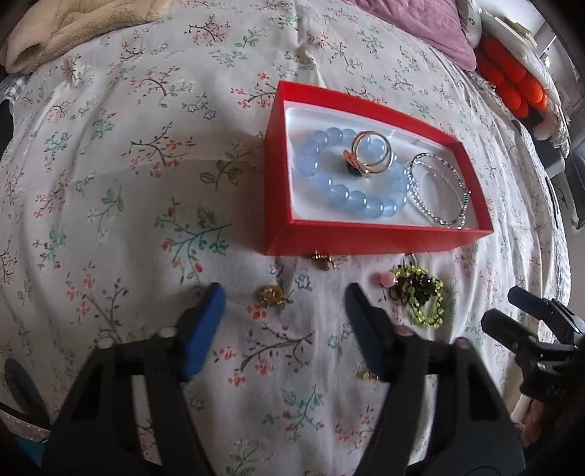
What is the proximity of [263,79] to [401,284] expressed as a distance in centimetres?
21.2

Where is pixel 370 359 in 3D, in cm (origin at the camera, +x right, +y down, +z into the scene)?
(3.4, 5.1, 7.3)

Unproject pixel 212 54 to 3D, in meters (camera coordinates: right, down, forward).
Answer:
(-0.075, -0.188, 0.177)

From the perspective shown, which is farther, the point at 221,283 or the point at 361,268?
the point at 361,268

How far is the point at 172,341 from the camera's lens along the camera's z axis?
0.07m

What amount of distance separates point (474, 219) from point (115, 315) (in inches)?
10.82

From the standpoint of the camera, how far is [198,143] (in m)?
0.14

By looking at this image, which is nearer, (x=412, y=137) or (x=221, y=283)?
(x=221, y=283)

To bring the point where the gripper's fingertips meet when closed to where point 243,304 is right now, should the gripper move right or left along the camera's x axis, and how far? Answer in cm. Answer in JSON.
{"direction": "left", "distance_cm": 2.3}

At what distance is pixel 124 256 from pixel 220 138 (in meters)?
0.10

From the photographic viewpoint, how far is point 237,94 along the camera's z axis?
16.3 cm

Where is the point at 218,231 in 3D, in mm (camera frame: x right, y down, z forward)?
(-38, 0, 129)

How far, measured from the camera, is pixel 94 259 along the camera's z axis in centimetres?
10.9

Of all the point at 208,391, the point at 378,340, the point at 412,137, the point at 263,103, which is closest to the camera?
the point at 378,340

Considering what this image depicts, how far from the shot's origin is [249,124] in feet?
0.52

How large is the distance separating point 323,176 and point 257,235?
5.2 cm

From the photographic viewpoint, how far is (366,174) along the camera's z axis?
0.403 feet

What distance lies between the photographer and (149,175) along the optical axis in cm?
12.7

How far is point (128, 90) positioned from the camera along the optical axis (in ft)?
0.49

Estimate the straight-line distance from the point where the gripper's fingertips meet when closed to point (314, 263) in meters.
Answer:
0.03

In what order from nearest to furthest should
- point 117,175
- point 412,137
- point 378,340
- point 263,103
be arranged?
1. point 378,340
2. point 117,175
3. point 412,137
4. point 263,103

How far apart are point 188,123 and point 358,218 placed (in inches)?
5.49

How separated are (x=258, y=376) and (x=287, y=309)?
0.04 metres

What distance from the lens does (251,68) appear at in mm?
177

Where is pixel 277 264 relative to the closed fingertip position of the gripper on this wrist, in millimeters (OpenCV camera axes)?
(-3, -14, 5)

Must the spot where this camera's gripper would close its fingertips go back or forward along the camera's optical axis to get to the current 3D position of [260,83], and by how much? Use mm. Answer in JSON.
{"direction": "forward", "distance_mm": 43}
